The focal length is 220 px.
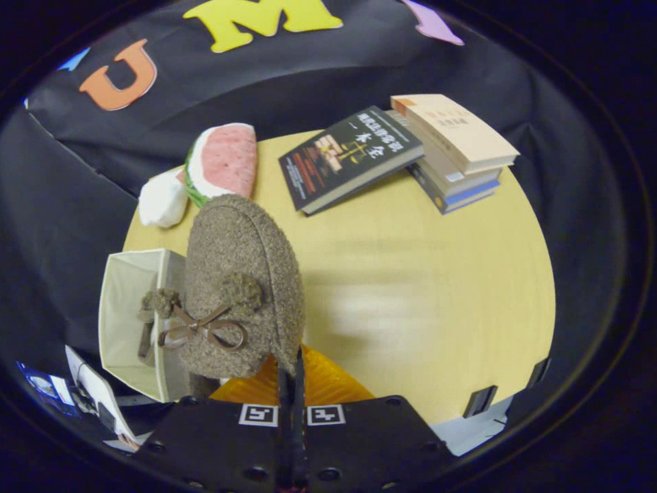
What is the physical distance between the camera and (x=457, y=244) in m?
0.355

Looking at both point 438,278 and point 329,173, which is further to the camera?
point 329,173

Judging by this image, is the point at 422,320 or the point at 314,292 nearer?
the point at 422,320

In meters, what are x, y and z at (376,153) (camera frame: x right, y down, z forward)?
(0.087, -0.183, 0.346)

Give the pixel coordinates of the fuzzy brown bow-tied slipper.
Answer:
[241, 287]

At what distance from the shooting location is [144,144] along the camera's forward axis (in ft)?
1.705

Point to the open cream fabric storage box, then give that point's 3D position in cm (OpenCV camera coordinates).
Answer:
(126, 322), at (-39.9, 17.8, 27.6)

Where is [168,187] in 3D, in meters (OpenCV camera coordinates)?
(-0.384, -0.171, 0.414)

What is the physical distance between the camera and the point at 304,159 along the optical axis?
0.416 metres

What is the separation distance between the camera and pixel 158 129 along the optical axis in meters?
0.483

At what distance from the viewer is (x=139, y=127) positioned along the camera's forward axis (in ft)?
1.432

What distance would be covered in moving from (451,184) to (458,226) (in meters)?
0.099

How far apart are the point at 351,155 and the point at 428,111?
0.707ft

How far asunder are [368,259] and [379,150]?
219 mm

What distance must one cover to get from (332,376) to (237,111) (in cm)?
74.8

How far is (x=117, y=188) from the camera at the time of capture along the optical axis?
636 millimetres

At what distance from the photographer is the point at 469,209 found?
37.6 cm

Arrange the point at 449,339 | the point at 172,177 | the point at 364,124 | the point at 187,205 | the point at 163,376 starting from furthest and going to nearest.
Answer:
the point at 187,205 → the point at 172,177 → the point at 364,124 → the point at 449,339 → the point at 163,376

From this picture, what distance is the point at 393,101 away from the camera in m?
0.381
